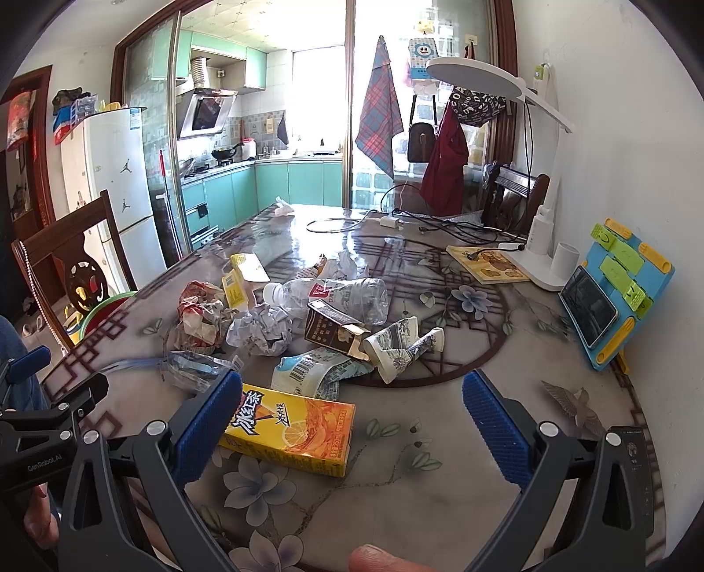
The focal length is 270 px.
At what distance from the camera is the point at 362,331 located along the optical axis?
25.6 cm

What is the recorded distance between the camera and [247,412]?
196 mm

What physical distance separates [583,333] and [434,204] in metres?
0.944

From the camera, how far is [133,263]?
1.419 metres

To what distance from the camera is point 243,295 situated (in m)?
0.373

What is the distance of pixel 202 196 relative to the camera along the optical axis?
200.7cm

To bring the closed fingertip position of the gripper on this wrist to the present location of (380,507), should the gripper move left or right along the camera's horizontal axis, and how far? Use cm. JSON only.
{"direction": "right", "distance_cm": 2.0}

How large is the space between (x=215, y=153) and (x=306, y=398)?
10.239 ft

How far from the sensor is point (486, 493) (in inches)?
6.48

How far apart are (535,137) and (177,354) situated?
3.540 feet

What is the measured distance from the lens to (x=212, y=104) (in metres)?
2.018

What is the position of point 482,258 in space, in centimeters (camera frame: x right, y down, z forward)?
(28.0, -8.3, 53.8)

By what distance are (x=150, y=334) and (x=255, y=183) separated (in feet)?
9.603

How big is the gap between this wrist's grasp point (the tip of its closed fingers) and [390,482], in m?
0.133

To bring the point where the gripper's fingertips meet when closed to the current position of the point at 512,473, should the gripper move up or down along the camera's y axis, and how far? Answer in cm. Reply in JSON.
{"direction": "down", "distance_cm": 1.9}

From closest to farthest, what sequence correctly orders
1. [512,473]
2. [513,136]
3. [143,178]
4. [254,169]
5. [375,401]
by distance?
[512,473] < [375,401] < [513,136] < [143,178] < [254,169]

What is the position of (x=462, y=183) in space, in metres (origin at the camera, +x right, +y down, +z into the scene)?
(0.497, -0.516, 1.086)

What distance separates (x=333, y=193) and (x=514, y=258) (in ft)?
8.119

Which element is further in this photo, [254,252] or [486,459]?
[254,252]

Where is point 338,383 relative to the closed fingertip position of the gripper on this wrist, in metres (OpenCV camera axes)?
(-0.016, 0.049, 0.129)

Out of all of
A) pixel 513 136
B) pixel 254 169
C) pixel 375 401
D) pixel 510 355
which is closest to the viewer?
pixel 375 401

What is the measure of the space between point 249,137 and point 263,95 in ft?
2.004

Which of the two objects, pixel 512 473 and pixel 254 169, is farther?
pixel 254 169

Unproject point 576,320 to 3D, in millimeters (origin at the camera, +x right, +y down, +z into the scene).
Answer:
(371, 39, 335)

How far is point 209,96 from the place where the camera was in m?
1.883

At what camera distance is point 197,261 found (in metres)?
0.520

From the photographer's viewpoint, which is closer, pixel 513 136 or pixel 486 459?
pixel 486 459
